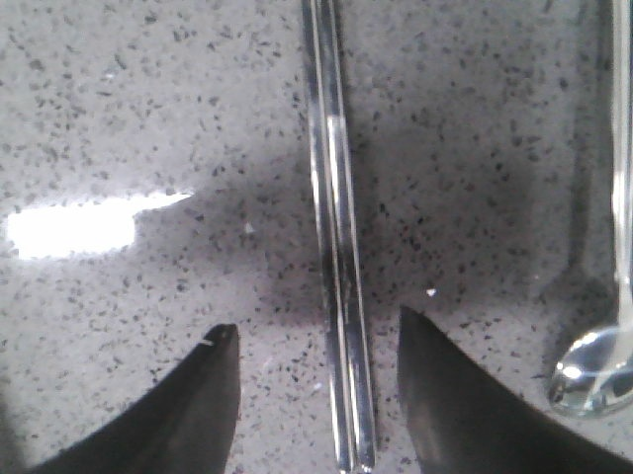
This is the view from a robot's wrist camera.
Query: How far away from the viewer does the surface at (382, 185) sit (centimetres)? Leave out the unit.
Result: 13.9
Query: What depth does the camera see the surface at (402, 199) at (centimetres)? Leave out the unit.
Result: 14.1
Query: What depth would a depth sensor at the camera report for the surface at (513, 197) (centimetres)? Leave out the unit.
Result: 14.2
Query: The surface at (331, 380) vs the surface at (66, 42), which is nearer the lens?
Result: surface at (66, 42)
Query: Depth estimate for the surface at (564, 180), please. (in centimetres) Leave out the unit.
Result: 14.2
Query: At what distance from the camera does the surface at (592, 30) appear (centimetres)? Leave out the unit.
Result: 13.1
Query: How far does the surface at (592, 30) sit from the surface at (513, 197) (centimetres)? Leave out the unit.
Result: 4.8
